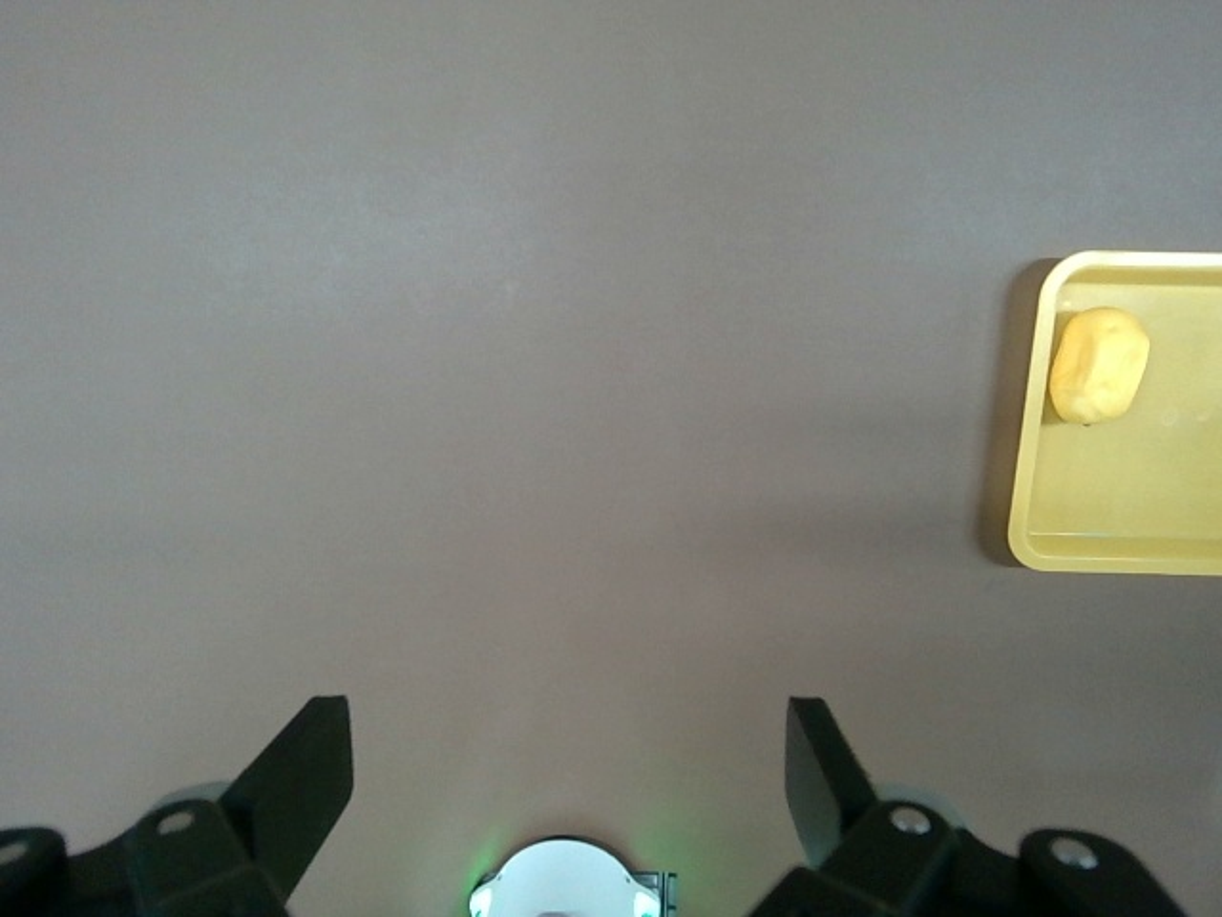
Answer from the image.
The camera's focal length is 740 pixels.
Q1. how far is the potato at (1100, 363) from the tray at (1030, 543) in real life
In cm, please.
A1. roughly 15.8 cm

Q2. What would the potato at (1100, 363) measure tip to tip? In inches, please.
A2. roughly 3.7 in

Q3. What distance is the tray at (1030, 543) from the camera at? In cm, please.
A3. roughly 62.8 cm

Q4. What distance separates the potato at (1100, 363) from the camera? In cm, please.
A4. roughly 56.8 cm

